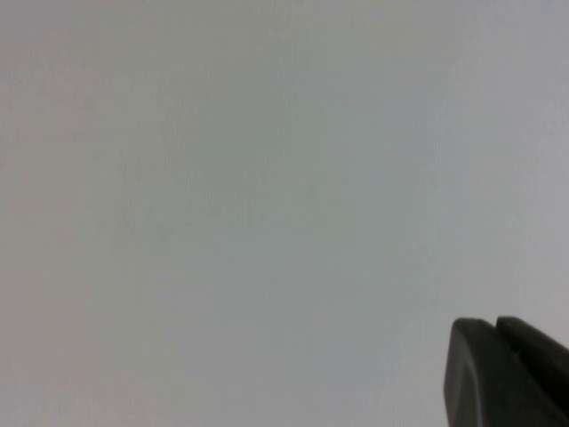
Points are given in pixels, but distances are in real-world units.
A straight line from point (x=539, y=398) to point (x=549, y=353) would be two centimetres long.
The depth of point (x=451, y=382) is twelve centimetres.
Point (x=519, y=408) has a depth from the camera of eight centimetres.
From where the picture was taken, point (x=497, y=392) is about eight centimetres away.
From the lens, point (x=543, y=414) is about eight centimetres away.
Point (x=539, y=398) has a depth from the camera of eight centimetres.
